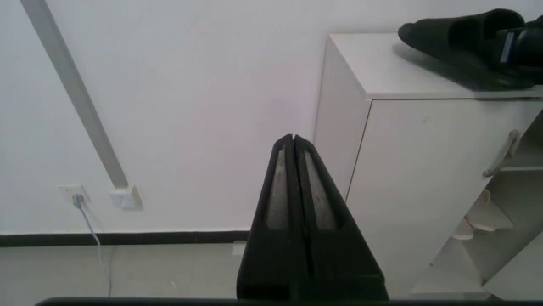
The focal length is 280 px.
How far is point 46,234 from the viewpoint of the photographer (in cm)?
96.9

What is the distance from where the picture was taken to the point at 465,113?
1.201 ft

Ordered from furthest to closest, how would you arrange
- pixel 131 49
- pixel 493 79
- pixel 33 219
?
pixel 33 219
pixel 131 49
pixel 493 79

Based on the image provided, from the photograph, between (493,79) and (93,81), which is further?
(93,81)

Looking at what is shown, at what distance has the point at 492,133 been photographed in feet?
1.284

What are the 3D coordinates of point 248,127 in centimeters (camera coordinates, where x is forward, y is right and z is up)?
(70.0, -5.7, 7.1)

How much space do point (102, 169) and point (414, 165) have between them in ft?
2.548

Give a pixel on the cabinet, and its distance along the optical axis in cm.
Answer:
(407, 170), 42.8 cm

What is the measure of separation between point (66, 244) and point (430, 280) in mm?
1211

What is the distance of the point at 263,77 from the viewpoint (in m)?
0.617

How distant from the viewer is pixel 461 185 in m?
0.460

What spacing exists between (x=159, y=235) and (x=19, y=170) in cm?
44.0

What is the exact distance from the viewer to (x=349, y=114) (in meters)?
0.426

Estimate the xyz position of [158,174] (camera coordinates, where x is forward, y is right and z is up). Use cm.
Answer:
(79.5, -32.1, -5.2)

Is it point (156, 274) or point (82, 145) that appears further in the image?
point (156, 274)

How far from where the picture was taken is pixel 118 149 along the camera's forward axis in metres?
0.731

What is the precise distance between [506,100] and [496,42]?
7.6 centimetres

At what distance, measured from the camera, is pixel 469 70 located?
35.3 cm
